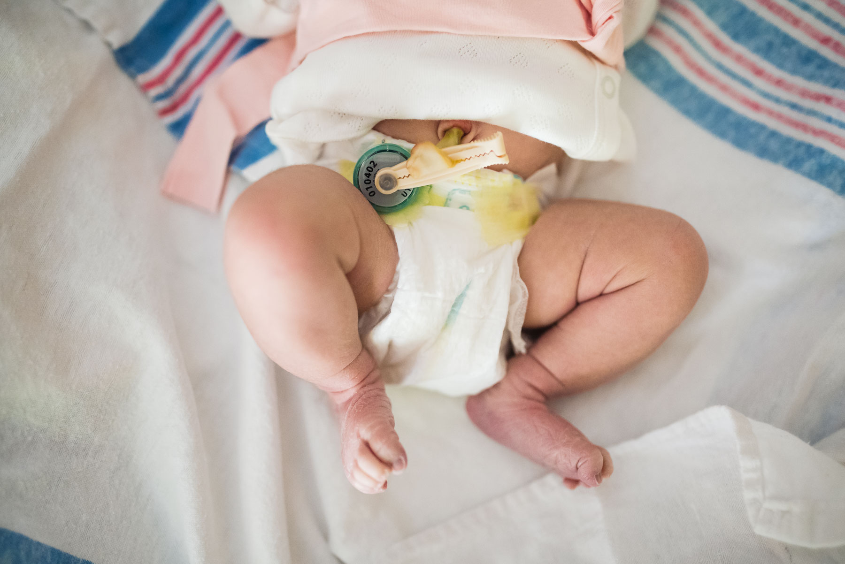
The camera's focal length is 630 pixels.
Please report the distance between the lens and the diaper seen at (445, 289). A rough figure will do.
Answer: 0.31 m
